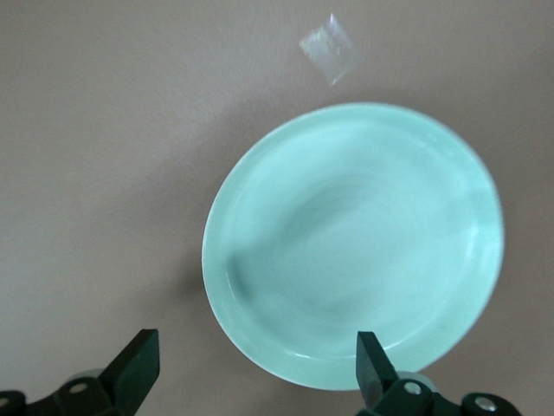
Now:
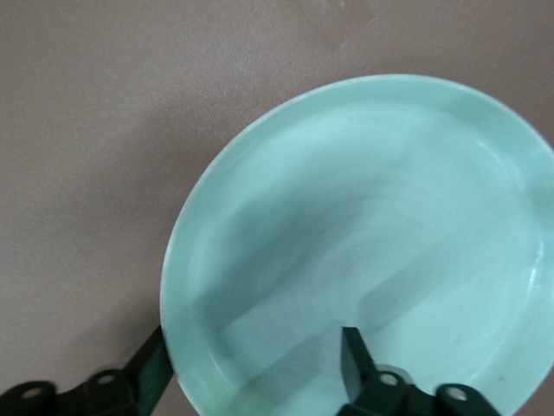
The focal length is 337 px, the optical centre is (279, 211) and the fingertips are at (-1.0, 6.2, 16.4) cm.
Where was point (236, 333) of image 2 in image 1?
[253, 280]
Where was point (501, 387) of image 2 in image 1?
[442, 333]
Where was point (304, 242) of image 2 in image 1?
[301, 213]
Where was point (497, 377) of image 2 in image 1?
[440, 326]
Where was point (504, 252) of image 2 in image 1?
[445, 231]
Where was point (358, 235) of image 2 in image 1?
[342, 214]
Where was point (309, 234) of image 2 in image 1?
[306, 210]
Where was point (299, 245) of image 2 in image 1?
[298, 216]
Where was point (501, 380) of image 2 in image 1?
[443, 328]
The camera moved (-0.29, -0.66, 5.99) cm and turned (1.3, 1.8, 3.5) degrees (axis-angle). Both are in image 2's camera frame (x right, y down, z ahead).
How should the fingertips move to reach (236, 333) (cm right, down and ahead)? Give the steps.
In image 1: (253, 280)
Lens distortion: small
Without the rotation = (253, 280) rotated by (-1.3, -1.8, -3.5) degrees = (247, 290)
Shift in y = 290 − 333 = -43 px
Pixels from centre = 290 − 211 = 79 px
Depth = (focal length × move down − pixels from centre × move ahead) / shift = (337 × (-0.66) − 79 × 5.99) / (-43) = (-222.42 − 473.21) / (-43) = -695.63 / (-43) = 16.2 cm
Right of the camera = (x − centre x) × depth / focal length = (236 − 279) × 16.2 / 337 = -2.1 cm
Down from the camera = (y − centre y) × depth / focal length = (333 − 211) × 16.2 / 337 = 5.9 cm
From the fingertips = (right, down, depth) − fingertips = (-2.1, 5.9, 16.2) − (-1.0, 6.2, 16.4) = (-1.1, -0.3, -0.2) cm
Would closing now pinch that exact spot? yes
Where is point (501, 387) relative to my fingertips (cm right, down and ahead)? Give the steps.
In image 1: (442, 333)
Lens distortion: small
Without the rotation = (442, 333) rotated by (-1.3, -1.8, -3.5) degrees = (438, 330)
Shift in x = 438 − 501 = -63 px
Pixels from centre = 438 − 279 = 159 px
Depth = (focal length × move right − pixels from centre × move ahead) / shift = (337 × (-0.29) − 159 × 5.99) / (-63) = (-97.73 − 952.41) / (-63) = -1050.14 / (-63) = 16.7 cm
Right of the camera = (x − centre x) × depth / focal length = (501 − 279) × 16.7 / 337 = 11.0 cm
Down from the camera = (y − centre y) × depth / focal length = (387 − 211) × 16.7 / 337 = 8.7 cm
From the fingertips = (right, down, depth) − fingertips = (11.0, 8.7, 16.7) − (-1.0, 6.2, 16.4) = (12.0, 2.5, 0.3) cm
Would closing now pinch that exact spot? no
